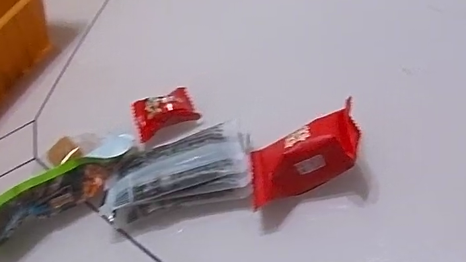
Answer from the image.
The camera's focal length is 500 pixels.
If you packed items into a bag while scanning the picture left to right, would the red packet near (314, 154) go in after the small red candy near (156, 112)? yes
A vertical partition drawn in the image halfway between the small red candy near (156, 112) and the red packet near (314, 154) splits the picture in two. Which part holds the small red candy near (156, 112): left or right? left
